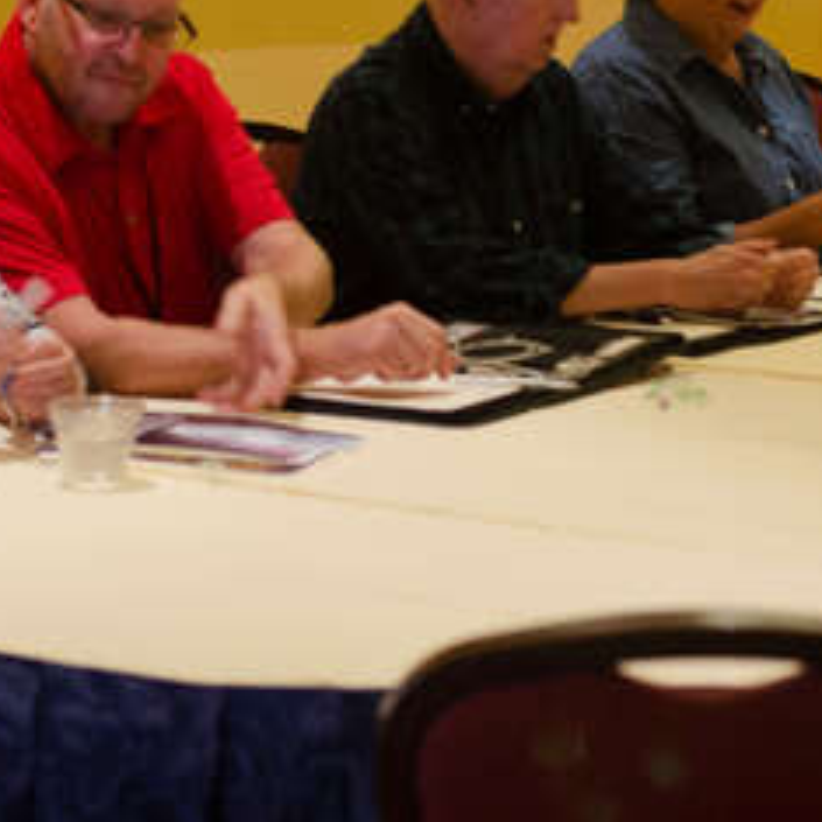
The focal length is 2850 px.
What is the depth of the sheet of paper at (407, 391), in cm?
318.8
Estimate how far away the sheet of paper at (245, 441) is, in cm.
292.0
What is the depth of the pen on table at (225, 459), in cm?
284.6
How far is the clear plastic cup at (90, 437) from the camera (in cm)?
272.9
